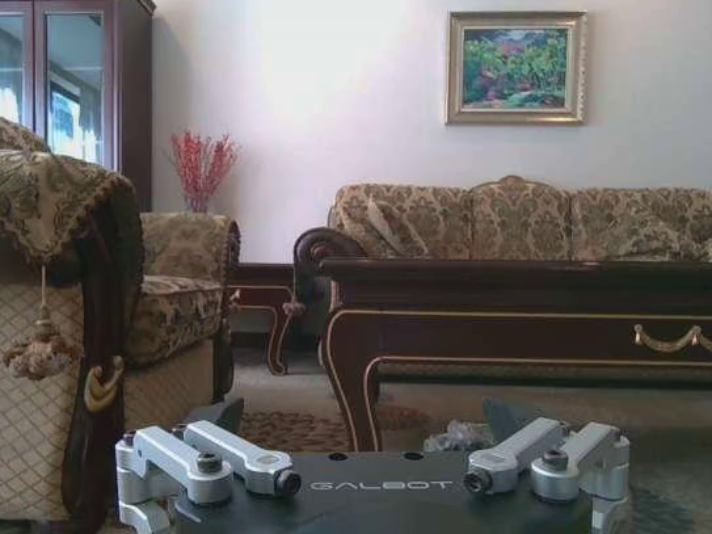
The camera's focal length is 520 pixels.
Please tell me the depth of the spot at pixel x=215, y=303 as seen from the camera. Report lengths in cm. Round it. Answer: Approximately 146 cm
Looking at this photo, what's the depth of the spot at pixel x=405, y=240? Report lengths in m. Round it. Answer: Approximately 2.34 m
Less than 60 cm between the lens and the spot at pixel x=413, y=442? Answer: No
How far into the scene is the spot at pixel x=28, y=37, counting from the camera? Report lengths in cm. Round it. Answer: Approximately 278 cm
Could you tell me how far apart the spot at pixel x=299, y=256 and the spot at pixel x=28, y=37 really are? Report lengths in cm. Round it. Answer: Approximately 204 cm
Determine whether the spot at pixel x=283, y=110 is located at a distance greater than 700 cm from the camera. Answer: No
